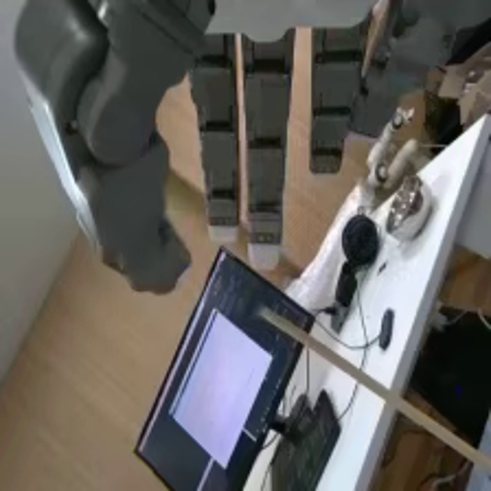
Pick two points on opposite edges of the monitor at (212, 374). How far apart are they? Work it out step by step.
Physical span ~ 33.1 cm
Edge pixels: (173, 358), (280, 404)
Span in pixels = sqrt((280 - 173)**2 + (404 - 358)**2) = 116 px
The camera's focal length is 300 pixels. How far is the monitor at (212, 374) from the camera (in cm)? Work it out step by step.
Depth = focal length * physical span / span in pixels = 300 * 33.1 / 116 = 85.6 cm
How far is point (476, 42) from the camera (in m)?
1.97
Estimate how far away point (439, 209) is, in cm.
59.5
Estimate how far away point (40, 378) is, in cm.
250.4
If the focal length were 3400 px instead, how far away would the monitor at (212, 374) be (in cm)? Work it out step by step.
Depth = focal length * physical span / span in pixels = 3400 * 33.1 / 116 = 970.2 cm
